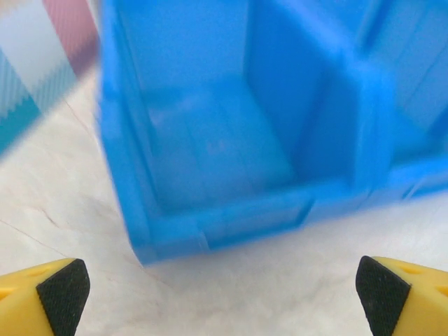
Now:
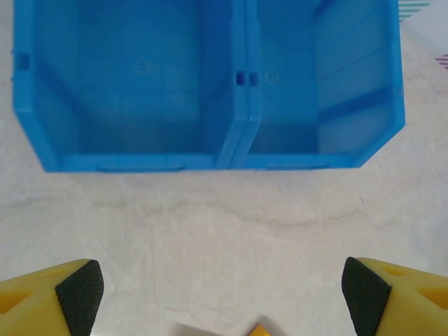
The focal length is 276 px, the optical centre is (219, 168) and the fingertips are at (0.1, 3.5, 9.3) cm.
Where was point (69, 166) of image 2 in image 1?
[165, 235]
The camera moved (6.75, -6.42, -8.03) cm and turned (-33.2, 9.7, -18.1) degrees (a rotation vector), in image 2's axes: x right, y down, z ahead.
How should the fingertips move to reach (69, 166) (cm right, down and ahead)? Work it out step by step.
In image 1: (165, 235)
Lens distortion: small
Corrected for the turn = (165, 235) rotated by (33.2, -9.7, 18.1) degrees = (117, 40)
Disparity in y = 40 − 166 = -126 px
Pixels from centre = 40 − 168 = -128 px
Depth = (focal length × move down − pixels from centre × move ahead) ÷ disparity = (276 × (-6.42) − (-128) × (-8.03)) ÷ (-126) = (-1771.92 − 1027.84) ÷ (-126) = -2799.76 ÷ (-126) = 22.2 cm
Right of the camera = (x − centre x) × depth ÷ focal length = (69 − 219) × 22.2 ÷ 276 = -12.1 cm
Down from the camera = (y − centre y) × depth ÷ focal length = (166 − 168) × 22.2 ÷ 276 = -0.2 cm
Offset = (right, down, depth) − fingertips = (-12.1, -0.2, 22.2) − (0.1, 3.5, 9.3) = (-12.2, -3.7, 12.9) cm
Between the fingers? no
